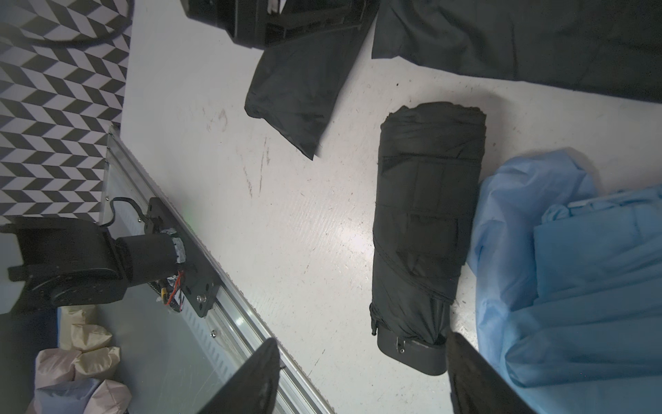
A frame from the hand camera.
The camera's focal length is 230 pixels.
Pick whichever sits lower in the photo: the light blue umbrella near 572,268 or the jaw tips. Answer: The jaw tips.
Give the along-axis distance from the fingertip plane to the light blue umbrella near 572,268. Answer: Roughly 2.2 centimeters.
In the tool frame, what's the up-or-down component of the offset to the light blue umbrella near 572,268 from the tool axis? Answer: Up: 2.1 centimeters.
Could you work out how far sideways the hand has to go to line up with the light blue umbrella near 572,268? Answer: Right: 10.2 centimeters.
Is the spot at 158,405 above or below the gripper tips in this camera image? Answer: Below.
